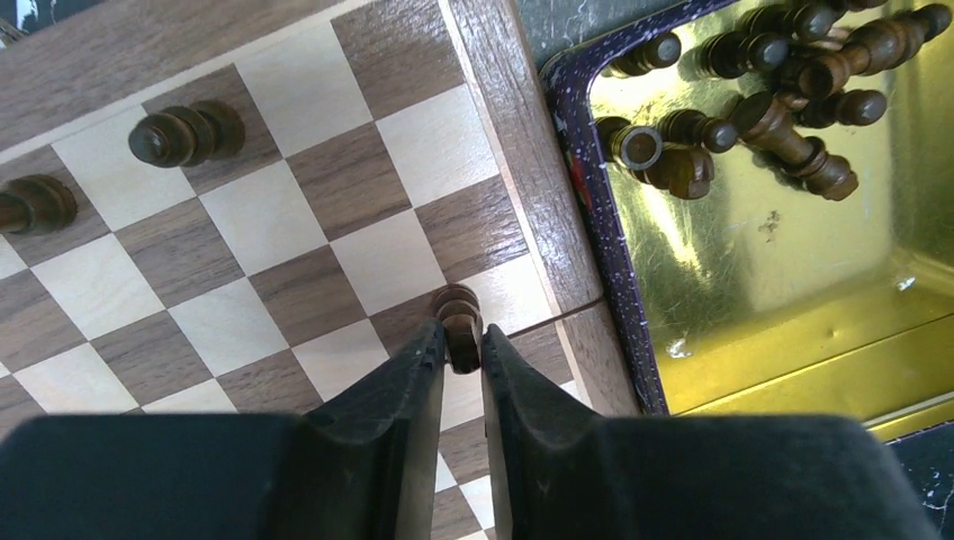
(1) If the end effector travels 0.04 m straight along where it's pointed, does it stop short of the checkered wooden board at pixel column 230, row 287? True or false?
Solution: false
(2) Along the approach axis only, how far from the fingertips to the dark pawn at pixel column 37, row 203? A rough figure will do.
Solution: approx. 0.02 m
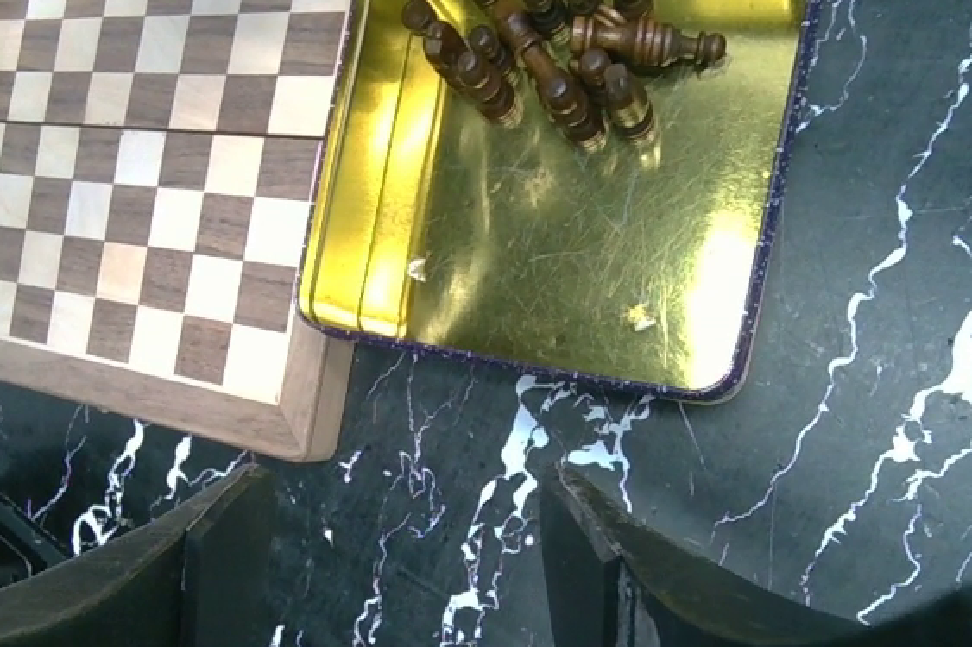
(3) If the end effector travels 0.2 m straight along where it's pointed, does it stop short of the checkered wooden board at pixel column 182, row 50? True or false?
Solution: true
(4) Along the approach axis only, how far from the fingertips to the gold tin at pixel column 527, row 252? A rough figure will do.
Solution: approx. 0.17 m
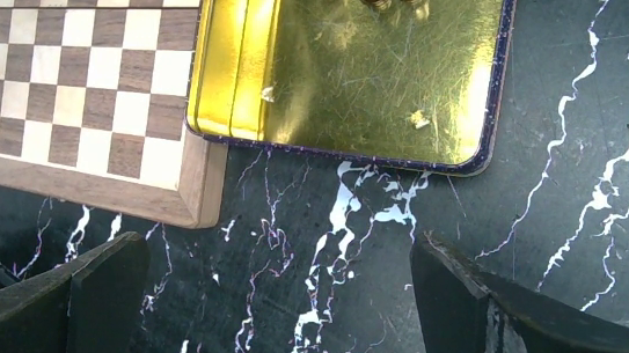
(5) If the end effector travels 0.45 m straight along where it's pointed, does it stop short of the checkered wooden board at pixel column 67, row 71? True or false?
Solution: false
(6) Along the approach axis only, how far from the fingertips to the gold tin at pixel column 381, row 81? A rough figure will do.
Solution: approx. 0.16 m
